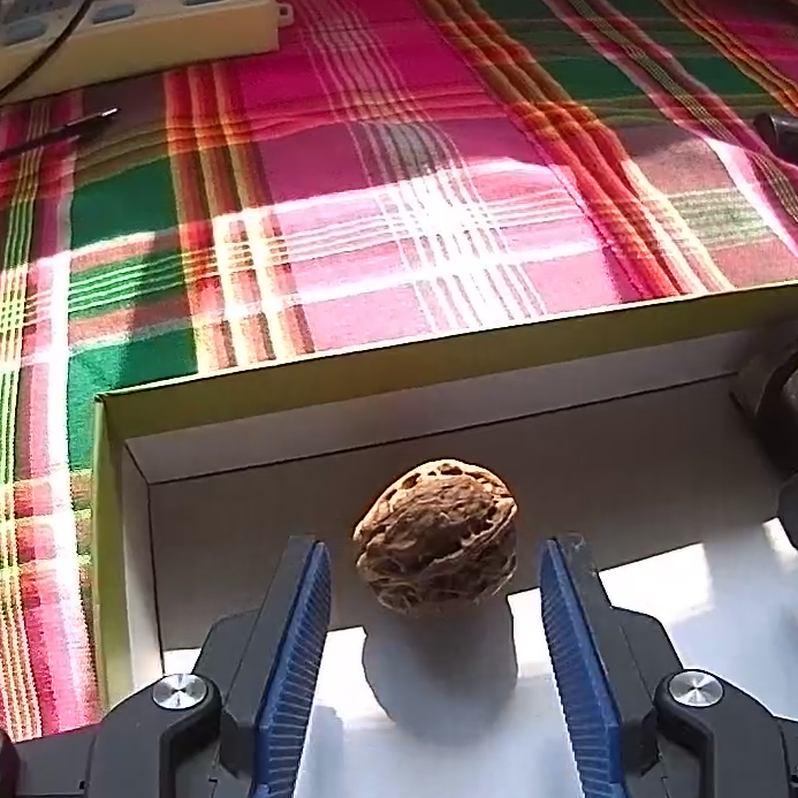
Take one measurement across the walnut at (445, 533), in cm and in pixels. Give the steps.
Physical size ≈ 3.0 cm
Endpoints: (354, 548), (515, 523)
Apparent size = √((515 − 354)² + (548 − 523)²) = 163 px
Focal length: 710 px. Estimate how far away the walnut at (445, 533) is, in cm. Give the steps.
Depth = focal length × physical size ÷ apparent size = 710 × 3.0 ÷ 163 = 13.1 cm
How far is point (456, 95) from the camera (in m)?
0.27
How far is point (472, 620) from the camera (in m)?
0.14
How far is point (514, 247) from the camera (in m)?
0.21
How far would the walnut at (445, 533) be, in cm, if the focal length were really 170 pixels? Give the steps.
Depth = focal length × physical size ÷ apparent size = 170 × 3.0 ÷ 163 = 3.1 cm
